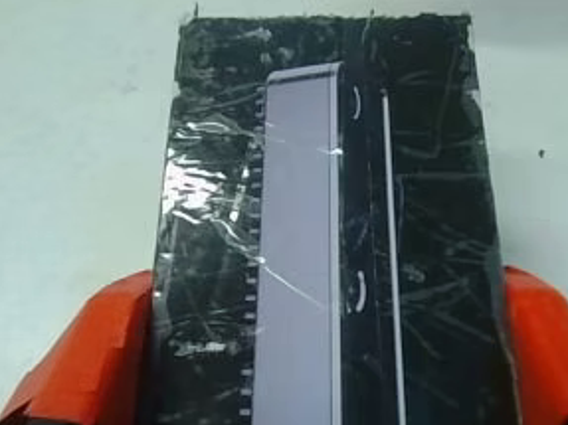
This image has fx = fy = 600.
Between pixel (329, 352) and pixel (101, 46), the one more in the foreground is pixel (329, 352).
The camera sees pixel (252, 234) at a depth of 11.7 centimetres.
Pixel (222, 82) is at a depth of 14.0 centimetres.
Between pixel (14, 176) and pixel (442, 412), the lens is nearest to pixel (442, 412).
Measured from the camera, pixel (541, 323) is 9.6 centimetres away.
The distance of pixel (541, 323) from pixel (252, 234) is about 5.5 centimetres.
